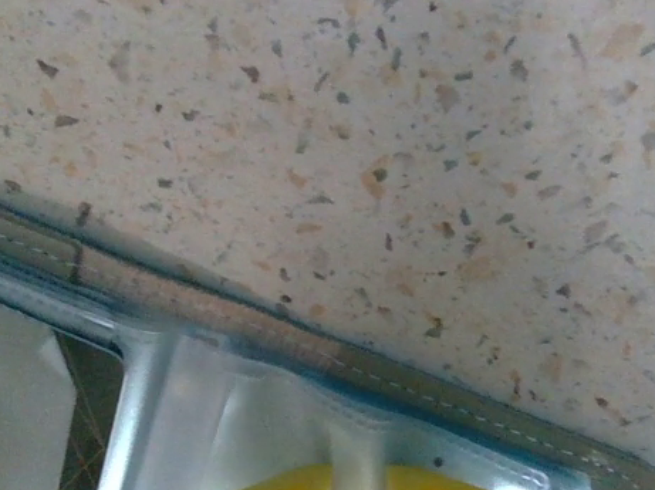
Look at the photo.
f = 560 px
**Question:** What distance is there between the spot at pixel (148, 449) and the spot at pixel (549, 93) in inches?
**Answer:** The vector from the spot at pixel (148, 449) to the spot at pixel (549, 93) has a length of 3.4 inches.

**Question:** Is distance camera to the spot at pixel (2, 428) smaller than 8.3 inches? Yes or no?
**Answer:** yes

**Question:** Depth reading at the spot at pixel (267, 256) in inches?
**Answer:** The spot at pixel (267, 256) is at a depth of 3.5 inches.

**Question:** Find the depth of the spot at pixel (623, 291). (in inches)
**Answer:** The distance from the camera to the spot at pixel (623, 291) comes out to 3.2 inches.

